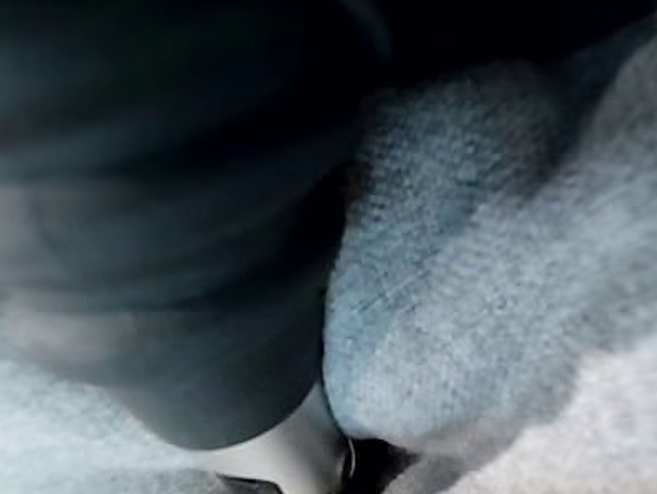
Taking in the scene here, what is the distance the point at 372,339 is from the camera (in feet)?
0.233

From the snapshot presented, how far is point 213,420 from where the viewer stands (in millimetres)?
76

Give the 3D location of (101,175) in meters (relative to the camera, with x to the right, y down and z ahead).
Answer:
(-0.022, -0.007, 0.053)

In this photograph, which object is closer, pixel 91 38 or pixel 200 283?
pixel 91 38

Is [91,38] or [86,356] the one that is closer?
[91,38]

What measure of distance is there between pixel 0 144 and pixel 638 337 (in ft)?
0.241

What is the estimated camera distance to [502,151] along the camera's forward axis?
66 millimetres

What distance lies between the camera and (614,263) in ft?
0.206

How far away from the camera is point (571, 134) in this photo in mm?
66

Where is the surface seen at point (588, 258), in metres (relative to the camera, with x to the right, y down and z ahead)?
(0.035, 0.001, 0.065)

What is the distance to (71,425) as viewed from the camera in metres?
0.084

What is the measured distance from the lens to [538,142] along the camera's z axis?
0.066 metres

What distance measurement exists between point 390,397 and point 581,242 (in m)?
0.034

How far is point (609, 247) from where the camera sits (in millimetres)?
63

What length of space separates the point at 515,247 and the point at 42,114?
5.7 cm

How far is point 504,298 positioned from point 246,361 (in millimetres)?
39

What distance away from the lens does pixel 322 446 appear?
0.080 m

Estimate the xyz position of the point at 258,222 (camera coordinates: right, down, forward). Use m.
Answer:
(-0.008, -0.003, 0.063)

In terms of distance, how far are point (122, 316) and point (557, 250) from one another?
2.32 inches

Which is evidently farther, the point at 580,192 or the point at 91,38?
the point at 580,192
